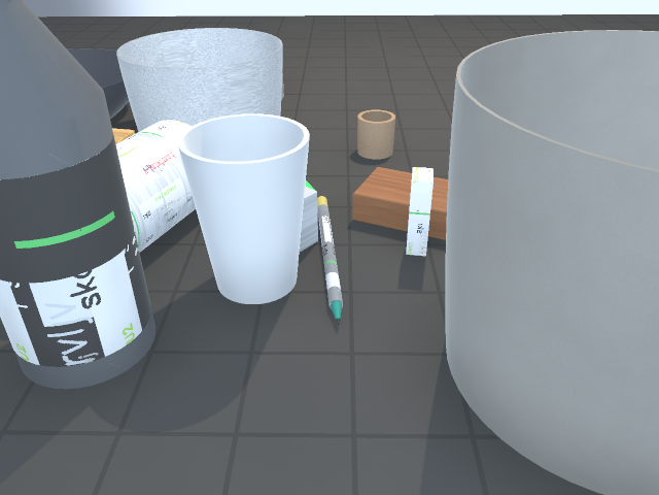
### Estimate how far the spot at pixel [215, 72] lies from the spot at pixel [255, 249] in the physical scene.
Approx. 0.207m

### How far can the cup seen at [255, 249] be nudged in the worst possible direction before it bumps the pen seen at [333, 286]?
Approx. 0.017m

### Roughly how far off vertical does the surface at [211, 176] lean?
Approx. 6°

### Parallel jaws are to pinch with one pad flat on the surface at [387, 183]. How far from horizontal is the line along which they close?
Approx. 90°

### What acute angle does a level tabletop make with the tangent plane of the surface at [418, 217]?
Approx. 90°

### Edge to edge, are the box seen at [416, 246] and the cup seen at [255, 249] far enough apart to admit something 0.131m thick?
No

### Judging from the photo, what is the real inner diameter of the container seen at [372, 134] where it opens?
Approx. 0.026m

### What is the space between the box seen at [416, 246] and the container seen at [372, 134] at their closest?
Approx. 0.134m

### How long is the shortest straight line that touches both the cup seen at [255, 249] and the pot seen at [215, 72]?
Approx. 0.140m

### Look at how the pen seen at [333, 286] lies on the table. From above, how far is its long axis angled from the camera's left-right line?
Approx. 86°

